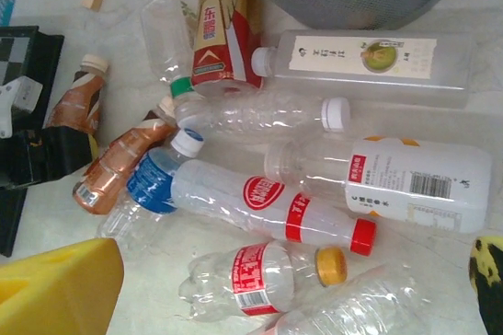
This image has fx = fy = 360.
Relative to the crushed brown bottle near <119, 160>, the white-labelled bottle near <413, 179> is on the right in the image.
Moving the crushed brown bottle near <119, 160> over to the red-capped bottle near <276, 207> requires a horizontal shift in the frame to the right.
Pushing the white-labelled bottle near <413, 179> to the crushed brown bottle near <119, 160> moves it, in depth from the camera, farther
